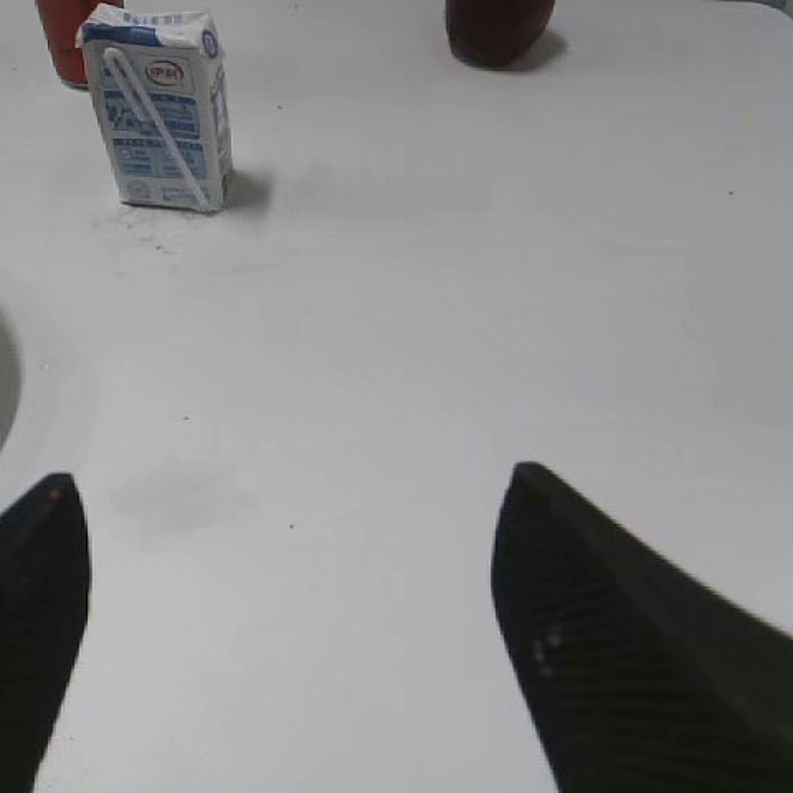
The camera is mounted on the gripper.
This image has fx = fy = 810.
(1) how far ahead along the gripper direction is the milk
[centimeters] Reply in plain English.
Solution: It's 33.6 centimetres.
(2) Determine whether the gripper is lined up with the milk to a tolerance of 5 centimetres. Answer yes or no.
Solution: no
